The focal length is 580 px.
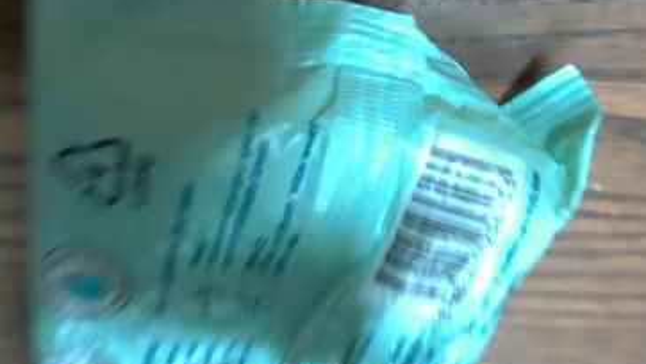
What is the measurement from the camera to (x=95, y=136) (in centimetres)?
7.6

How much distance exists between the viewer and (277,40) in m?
0.080

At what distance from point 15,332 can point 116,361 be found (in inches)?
1.40

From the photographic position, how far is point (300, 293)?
8.9 cm

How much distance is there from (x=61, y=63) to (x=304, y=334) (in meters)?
0.054

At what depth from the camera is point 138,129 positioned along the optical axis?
2.96 inches

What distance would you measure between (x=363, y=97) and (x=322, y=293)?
0.031 m

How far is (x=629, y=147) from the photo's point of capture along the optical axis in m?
0.104

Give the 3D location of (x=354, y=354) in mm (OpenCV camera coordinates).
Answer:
(5, 28, 95)

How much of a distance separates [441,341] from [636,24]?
0.060 meters

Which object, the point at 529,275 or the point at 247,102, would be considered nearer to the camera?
the point at 247,102

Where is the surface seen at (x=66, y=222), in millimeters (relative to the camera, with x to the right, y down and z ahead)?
(-36, 6, 80)

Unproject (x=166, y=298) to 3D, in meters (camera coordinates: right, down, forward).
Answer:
(-0.024, 0.018, 0.088)

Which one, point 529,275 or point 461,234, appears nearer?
point 461,234

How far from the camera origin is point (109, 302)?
8.7 centimetres

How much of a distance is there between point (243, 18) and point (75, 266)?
43 millimetres

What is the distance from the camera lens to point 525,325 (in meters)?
0.127

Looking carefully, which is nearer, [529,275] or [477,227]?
[477,227]

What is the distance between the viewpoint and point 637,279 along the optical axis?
0.123 meters

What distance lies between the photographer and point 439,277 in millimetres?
89

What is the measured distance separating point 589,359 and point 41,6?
13.3cm
